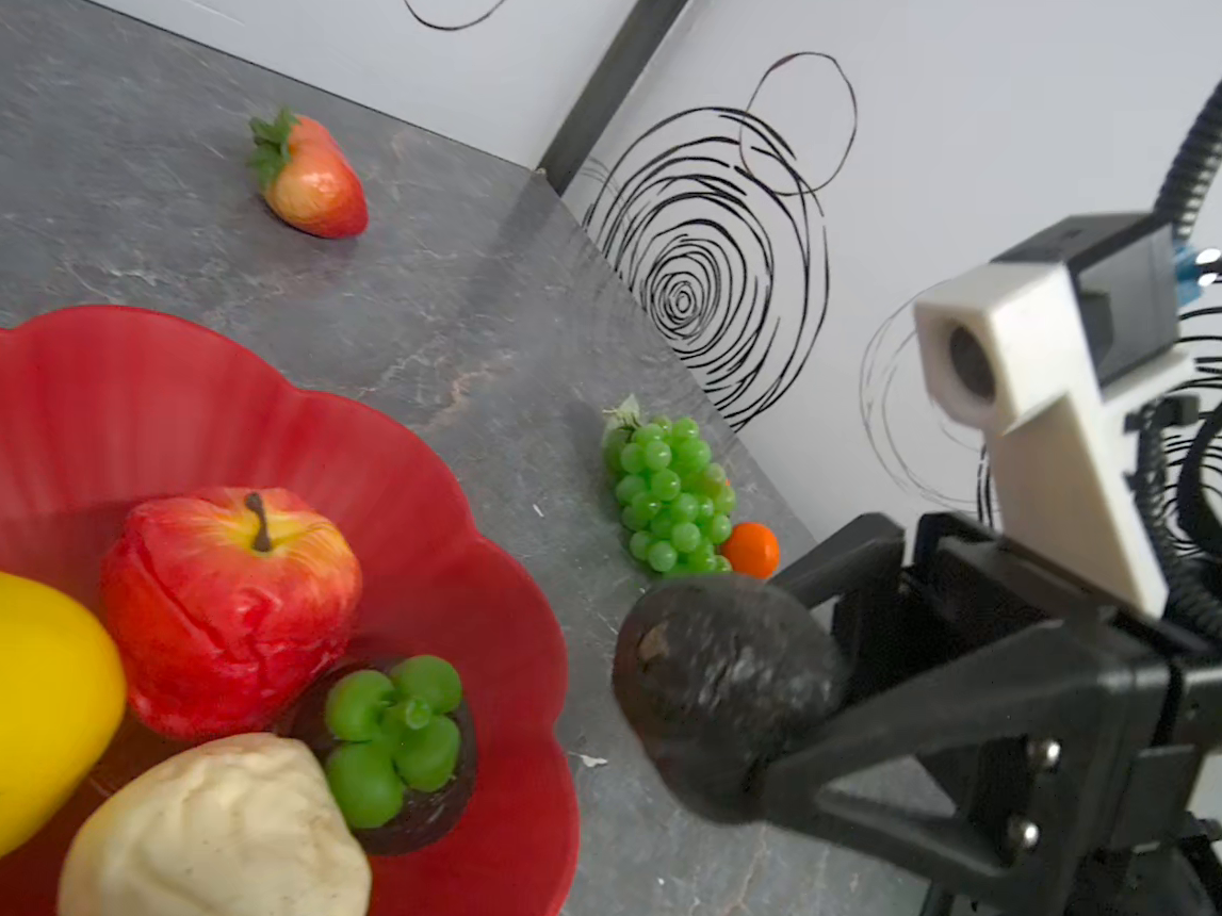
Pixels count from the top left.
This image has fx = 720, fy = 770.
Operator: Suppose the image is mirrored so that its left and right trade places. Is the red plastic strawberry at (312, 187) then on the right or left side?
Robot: right
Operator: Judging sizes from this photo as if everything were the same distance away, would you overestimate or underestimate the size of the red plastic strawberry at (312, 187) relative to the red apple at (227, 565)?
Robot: underestimate
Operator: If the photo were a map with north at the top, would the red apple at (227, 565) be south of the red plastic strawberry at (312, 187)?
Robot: yes
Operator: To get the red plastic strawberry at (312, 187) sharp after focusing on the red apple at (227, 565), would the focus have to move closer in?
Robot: no
